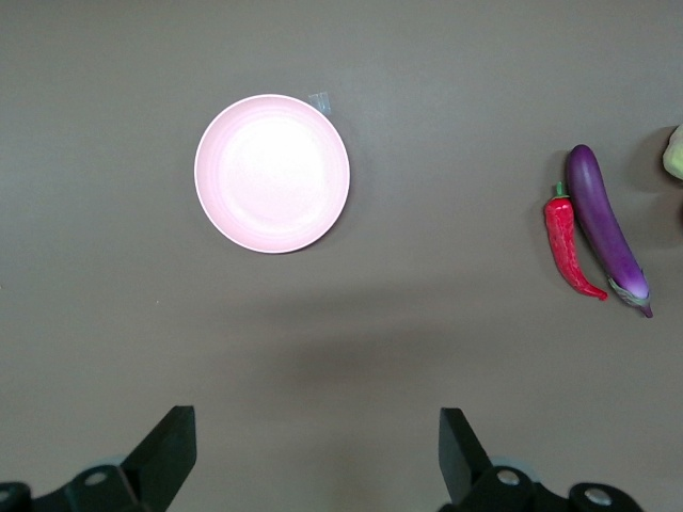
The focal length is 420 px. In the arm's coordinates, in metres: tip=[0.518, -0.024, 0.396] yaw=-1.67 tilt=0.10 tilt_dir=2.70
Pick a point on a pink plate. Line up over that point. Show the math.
Pink plate: pixel (272, 174)
Spot straight below the gripper: (347, 253)
Offset right in the picture ≈ -0.094 m
Offset up in the picture ≈ 0.106 m
Picture right, in the arm's axes = (cos(yaw), sin(yaw)) = (cos(-1.67), sin(-1.67)) = (-0.099, -0.995)
Picture up, in the arm's axes = (-sin(yaw), cos(yaw)) = (0.995, -0.099)
Move = offset right × picture right + offset up × picture up = -0.094 × (-0.099, -0.995) + 0.106 × (0.995, -0.099) = (0.115, 0.083) m
New position = tip + move = (0.518, -0.024) + (0.115, 0.083) = (0.633, 0.059) m
Distance to move = √(0.115² + 0.083²) = 0.142 m
Lined up before the move (within 0.02 m)? 0.142 ≥ 0.02, so no
